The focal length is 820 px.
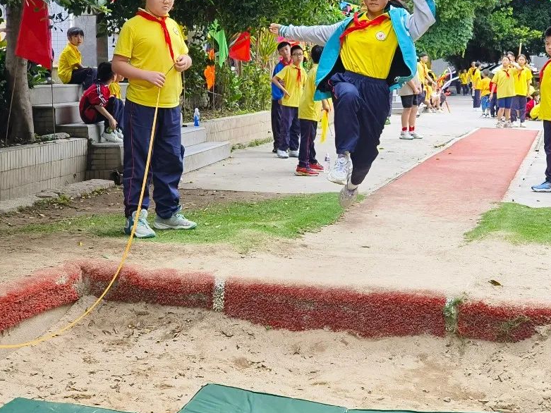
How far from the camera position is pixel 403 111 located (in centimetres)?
1592

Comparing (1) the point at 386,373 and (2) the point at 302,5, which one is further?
(2) the point at 302,5

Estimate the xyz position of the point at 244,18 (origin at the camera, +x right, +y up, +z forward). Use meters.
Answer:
(-0.38, 2.29, 9.88)

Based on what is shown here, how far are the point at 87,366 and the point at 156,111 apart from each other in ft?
7.07

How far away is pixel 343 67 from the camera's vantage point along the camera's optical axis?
6090 mm

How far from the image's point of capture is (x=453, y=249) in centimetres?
614

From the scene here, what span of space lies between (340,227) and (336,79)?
5.18 feet

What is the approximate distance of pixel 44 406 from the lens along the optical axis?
3.64m

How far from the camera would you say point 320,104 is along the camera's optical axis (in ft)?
35.8

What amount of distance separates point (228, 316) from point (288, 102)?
7129mm

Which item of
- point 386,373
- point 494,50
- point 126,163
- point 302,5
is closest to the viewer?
point 386,373

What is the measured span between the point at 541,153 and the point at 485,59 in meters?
29.3

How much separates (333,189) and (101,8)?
3.73 meters

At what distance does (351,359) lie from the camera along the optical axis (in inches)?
184

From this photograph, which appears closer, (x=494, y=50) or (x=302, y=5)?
(x=302, y=5)

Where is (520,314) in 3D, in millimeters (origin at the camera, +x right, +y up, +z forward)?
(1386, -613, 4616)

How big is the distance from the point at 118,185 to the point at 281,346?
5.23m

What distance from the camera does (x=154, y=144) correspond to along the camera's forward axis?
6252 mm

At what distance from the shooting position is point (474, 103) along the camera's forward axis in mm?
29752

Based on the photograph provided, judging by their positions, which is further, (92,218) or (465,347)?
(92,218)

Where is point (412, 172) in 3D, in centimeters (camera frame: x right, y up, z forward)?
(185, 46, 1097)

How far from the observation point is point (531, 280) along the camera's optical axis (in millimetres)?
5171

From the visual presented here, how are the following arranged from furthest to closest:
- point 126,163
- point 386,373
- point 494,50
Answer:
point 494,50 → point 126,163 → point 386,373
